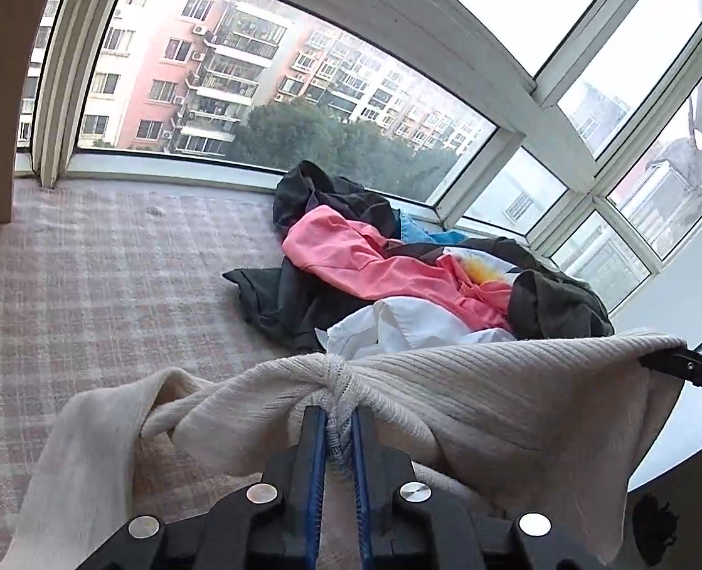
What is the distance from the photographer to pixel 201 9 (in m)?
0.378

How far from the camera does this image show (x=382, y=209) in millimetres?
654

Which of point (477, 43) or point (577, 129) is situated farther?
point (577, 129)

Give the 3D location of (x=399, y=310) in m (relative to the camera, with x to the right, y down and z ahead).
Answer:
(0.049, 0.025, 0.383)

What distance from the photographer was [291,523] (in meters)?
0.067

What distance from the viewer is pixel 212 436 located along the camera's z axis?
14.6cm

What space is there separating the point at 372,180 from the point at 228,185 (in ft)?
1.126

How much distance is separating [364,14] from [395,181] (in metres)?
0.455

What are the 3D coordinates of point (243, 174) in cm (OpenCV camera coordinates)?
(-18.0, -18.9, 61.5)

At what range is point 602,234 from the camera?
136.4cm

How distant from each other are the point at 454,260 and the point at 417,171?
461 millimetres

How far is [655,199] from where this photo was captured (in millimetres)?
1190

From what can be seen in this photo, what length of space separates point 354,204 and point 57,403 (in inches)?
20.58

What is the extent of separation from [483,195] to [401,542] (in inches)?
44.78

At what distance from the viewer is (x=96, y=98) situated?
1.284 ft

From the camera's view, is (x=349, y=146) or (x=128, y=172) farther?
(x=349, y=146)

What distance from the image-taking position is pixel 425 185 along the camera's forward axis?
3.019 feet

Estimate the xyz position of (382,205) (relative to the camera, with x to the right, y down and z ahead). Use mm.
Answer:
(55, -138, 657)

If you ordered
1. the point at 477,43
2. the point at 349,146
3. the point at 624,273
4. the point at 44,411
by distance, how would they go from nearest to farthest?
the point at 44,411, the point at 477,43, the point at 349,146, the point at 624,273

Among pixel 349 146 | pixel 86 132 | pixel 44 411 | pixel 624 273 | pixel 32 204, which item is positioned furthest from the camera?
pixel 624 273

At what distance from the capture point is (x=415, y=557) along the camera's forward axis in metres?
0.060

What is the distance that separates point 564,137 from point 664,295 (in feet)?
2.455

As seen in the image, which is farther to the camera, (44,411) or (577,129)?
(577,129)
